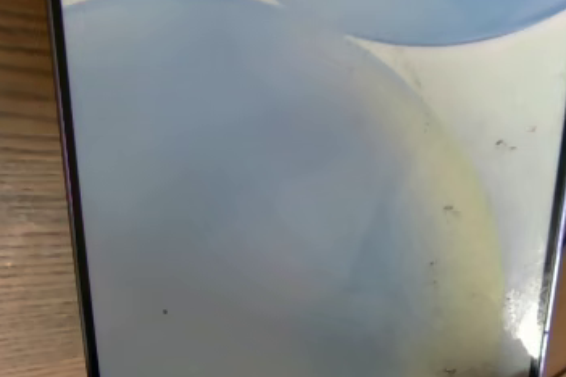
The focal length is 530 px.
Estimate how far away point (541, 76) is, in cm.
7.5
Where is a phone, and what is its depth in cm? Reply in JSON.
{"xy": [321, 100], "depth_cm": 7.3}
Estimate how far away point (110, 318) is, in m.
0.081
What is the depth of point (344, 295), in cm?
8.3
